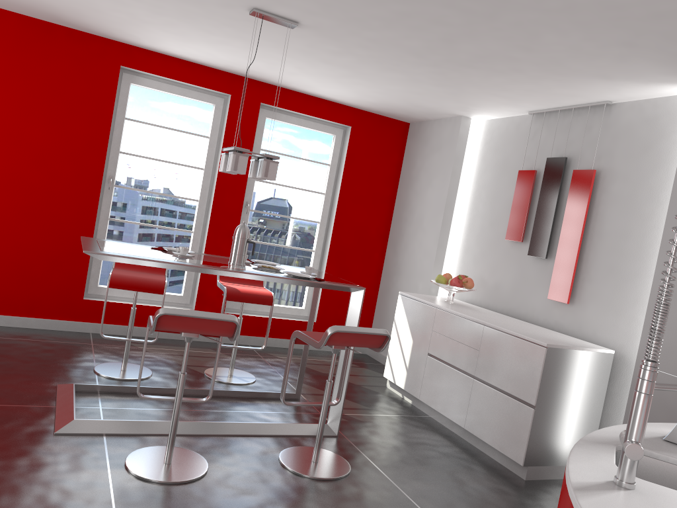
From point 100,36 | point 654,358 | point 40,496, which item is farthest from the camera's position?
point 100,36

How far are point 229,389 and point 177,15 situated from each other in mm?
2721

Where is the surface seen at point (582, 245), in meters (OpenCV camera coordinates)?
(1.81, -0.06, 4.35)

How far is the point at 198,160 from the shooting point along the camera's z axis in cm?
567

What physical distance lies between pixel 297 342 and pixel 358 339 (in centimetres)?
42

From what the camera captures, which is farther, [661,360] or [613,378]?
[613,378]

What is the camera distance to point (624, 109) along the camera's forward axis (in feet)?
13.7

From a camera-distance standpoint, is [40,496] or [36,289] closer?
[40,496]

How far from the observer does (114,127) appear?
530 cm

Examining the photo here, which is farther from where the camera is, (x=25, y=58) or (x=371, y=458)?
(x=25, y=58)

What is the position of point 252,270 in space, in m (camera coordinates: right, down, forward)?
(-0.53, 0.10, 3.60)

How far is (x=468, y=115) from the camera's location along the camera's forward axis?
5533 millimetres

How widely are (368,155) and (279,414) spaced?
10.4 feet

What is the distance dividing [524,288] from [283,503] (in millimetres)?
2826

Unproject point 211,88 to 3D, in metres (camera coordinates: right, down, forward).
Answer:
(-1.20, -1.55, 5.51)

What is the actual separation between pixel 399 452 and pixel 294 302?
9.00 feet

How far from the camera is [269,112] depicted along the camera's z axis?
5.88 meters

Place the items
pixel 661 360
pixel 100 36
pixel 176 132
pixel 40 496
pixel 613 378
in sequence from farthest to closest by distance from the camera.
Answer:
pixel 176 132 → pixel 100 36 → pixel 613 378 → pixel 661 360 → pixel 40 496

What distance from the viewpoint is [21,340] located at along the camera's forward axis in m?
4.70

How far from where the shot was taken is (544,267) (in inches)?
183

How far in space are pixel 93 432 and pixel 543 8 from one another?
3.23 meters

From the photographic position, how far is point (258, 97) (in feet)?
18.7

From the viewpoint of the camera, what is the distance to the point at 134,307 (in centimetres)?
436
